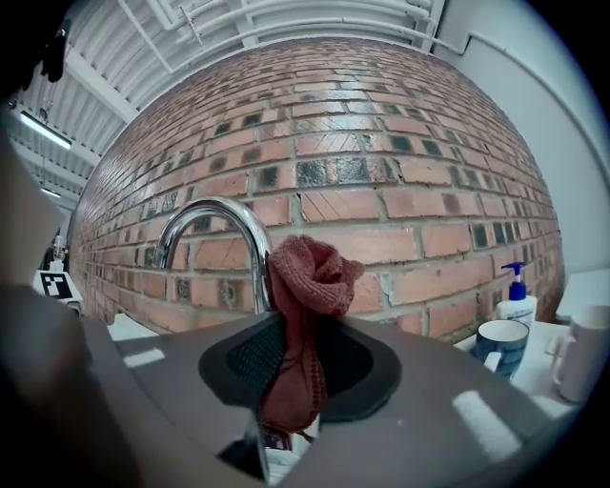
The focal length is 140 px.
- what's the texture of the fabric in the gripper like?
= knitted and bunched up
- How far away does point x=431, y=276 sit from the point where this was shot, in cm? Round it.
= 16
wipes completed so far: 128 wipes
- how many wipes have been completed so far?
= 128 wipes
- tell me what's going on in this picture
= a wide-angle view from a gripper shows it holding a reddish cloth by a curved chrome tap, with mugs and a pump bottle off to the right and a brick wall behind.
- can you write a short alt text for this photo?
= a gripper holds a reddish knitted cloth near a sink faucet and a brick wall.
